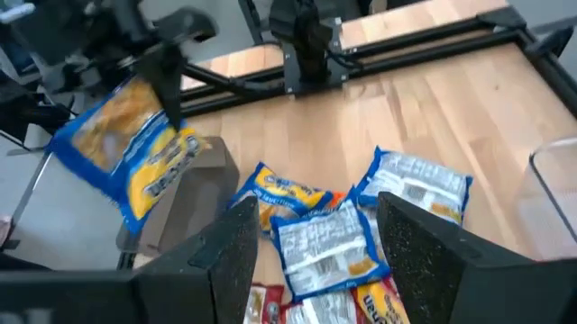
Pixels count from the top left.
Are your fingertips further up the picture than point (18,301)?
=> Yes.
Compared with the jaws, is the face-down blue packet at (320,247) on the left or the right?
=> Right, that's it.
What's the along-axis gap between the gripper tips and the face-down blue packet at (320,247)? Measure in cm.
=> Roughly 20.8 centimeters ahead of the tips.
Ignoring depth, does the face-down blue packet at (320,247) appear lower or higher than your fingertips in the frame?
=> The face-down blue packet at (320,247) is lower in the frame.
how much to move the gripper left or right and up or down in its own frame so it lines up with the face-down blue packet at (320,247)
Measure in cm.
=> It's 3.2 centimeters right and 17.4 centimeters down in the gripper's frame.
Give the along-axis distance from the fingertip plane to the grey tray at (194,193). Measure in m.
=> 0.336 meters more.
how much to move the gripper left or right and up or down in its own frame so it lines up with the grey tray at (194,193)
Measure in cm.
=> The alignment correction needed for the grey tray at (194,193) in the gripper's own frame is 16.4 centimeters left and 16.2 centimeters down.
